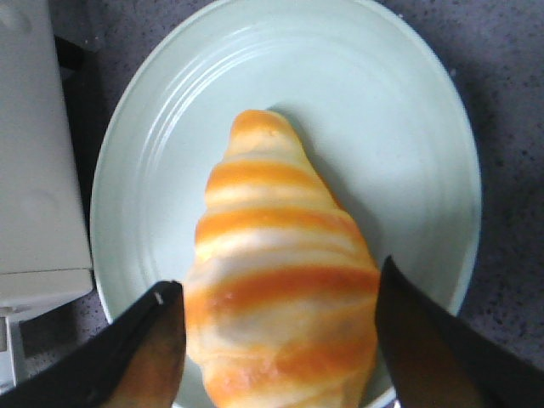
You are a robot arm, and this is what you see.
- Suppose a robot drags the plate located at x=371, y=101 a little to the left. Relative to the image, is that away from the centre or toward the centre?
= toward the centre
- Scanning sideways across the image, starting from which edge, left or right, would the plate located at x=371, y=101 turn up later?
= left
